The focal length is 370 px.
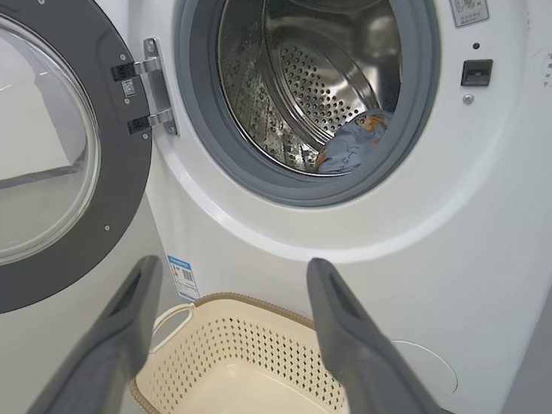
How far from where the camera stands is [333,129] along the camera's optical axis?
0.743 m

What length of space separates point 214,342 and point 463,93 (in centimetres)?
48.7

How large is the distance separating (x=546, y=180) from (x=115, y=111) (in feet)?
1.528

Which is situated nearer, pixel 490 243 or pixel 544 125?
pixel 544 125

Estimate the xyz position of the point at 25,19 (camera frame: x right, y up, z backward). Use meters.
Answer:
(-0.272, 0.207, -0.364)

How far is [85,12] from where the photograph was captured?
1.345ft

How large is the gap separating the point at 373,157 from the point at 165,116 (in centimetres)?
29.9

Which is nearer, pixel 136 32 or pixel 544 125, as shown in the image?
pixel 544 125

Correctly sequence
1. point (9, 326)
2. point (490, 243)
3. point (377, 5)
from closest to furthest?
point (490, 243) → point (377, 5) → point (9, 326)

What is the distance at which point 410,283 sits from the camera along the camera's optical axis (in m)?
0.448

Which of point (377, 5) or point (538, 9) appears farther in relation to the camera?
point (377, 5)

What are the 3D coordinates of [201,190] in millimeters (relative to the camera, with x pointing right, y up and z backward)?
(-118, 26, -576)

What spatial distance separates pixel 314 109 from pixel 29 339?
75.0 cm

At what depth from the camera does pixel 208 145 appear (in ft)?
1.732

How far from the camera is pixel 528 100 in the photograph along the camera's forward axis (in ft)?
1.017

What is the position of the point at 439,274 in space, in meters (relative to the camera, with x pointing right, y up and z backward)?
(0.174, -0.073, -0.424)

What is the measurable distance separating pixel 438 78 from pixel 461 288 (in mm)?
219

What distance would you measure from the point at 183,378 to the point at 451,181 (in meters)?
0.455

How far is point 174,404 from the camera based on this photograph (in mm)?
531

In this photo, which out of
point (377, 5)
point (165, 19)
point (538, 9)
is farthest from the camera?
point (377, 5)

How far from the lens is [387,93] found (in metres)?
0.686

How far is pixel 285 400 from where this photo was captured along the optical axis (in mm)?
569

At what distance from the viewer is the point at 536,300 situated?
38.5cm
